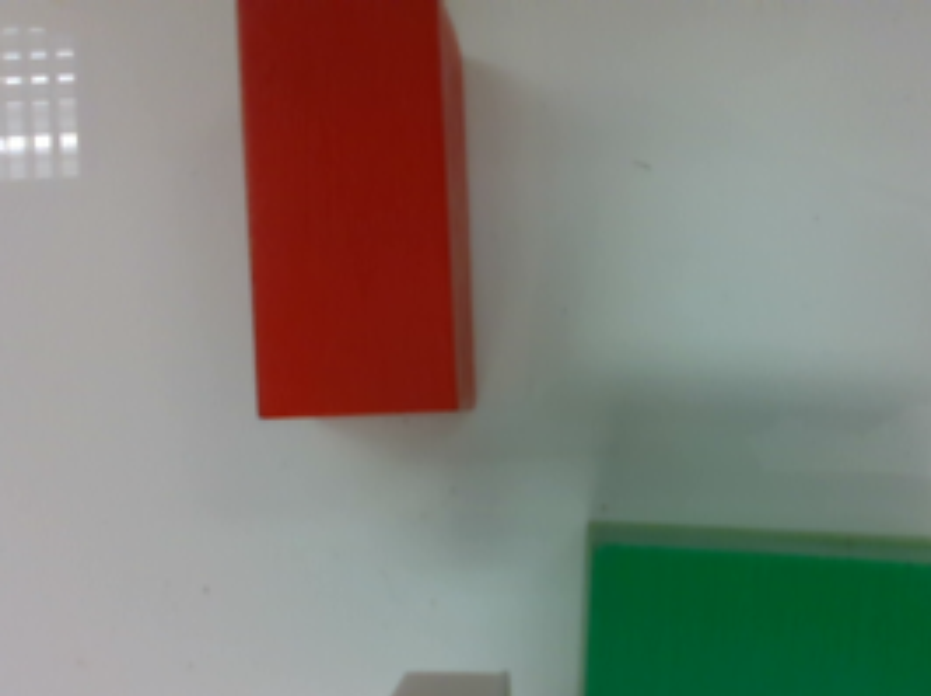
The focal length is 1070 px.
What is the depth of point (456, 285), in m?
0.16
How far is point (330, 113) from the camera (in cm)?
14.9
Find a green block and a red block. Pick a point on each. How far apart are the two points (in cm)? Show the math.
Green block: pixel (796, 690), depth: about 15.4 cm
Red block: pixel (358, 201), depth: about 15.0 cm
Offset in the image plane: about 9.3 cm
Depth offset = 15.4 - 15.0 = 0.4 cm
Total distance = sqrt(offset in the image plane^2 + depth offset^2) = sqrt(9.3^2 + 0.4^2) = 9.3 cm
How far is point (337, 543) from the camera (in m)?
0.18
